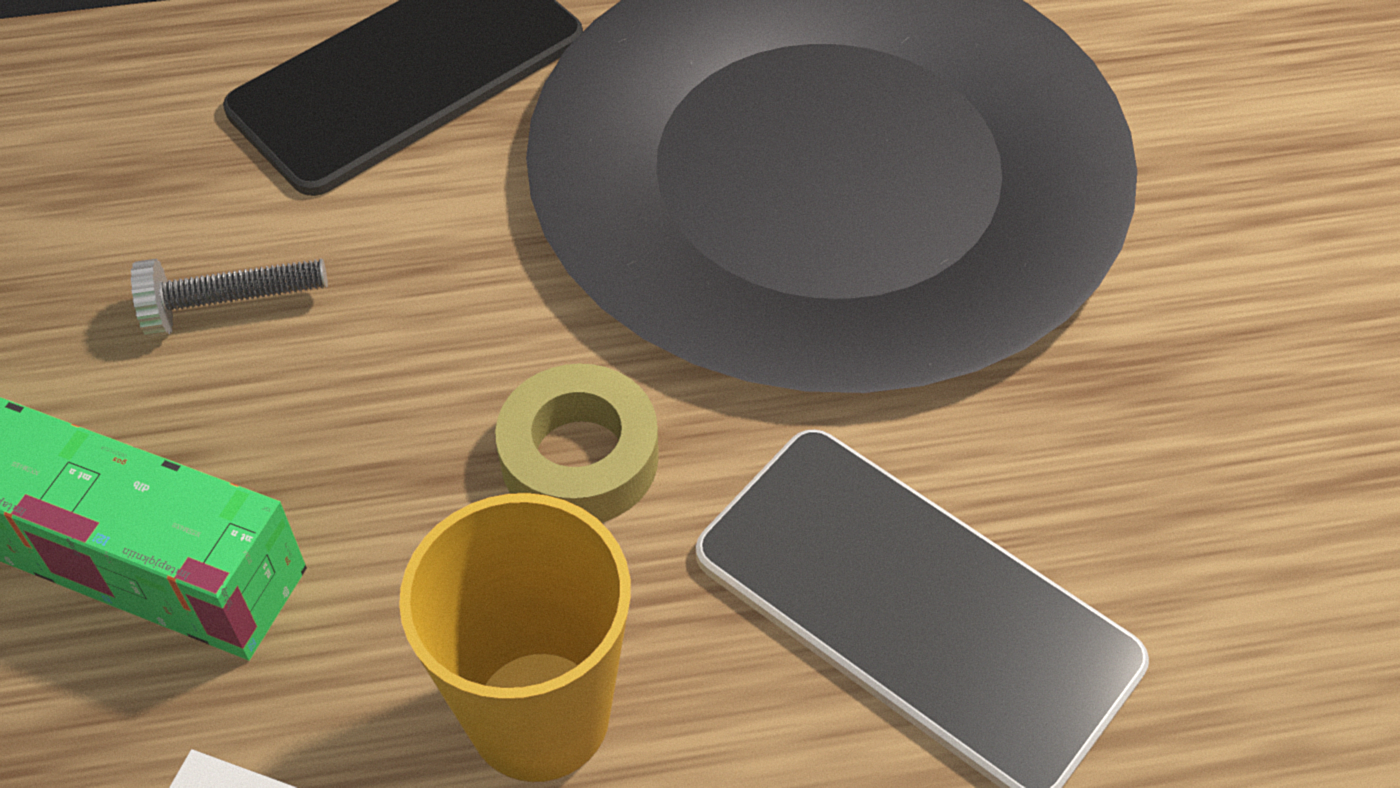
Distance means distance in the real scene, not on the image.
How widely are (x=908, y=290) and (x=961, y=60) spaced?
12.7cm

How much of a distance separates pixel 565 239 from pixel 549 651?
172 mm

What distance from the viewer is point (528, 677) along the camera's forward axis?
0.542m

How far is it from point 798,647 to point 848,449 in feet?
0.253

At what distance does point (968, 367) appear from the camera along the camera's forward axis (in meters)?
0.601

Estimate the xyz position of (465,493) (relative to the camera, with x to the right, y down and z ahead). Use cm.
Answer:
(-8.4, 3.5, 58.8)

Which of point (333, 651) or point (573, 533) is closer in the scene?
point (573, 533)

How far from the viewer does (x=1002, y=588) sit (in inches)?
21.90

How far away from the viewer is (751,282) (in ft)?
2.093

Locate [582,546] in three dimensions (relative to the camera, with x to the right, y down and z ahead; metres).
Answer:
(-0.035, 0.046, 0.493)

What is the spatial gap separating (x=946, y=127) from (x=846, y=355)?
133 millimetres

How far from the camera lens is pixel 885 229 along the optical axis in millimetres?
654

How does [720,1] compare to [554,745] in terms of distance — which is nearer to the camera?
[554,745]

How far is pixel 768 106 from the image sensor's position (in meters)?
0.693

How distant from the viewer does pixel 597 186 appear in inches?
25.88

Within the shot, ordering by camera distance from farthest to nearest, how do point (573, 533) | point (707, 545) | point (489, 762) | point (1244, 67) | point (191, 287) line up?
point (1244, 67) > point (191, 287) > point (707, 545) > point (489, 762) > point (573, 533)

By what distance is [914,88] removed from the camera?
69.9 centimetres
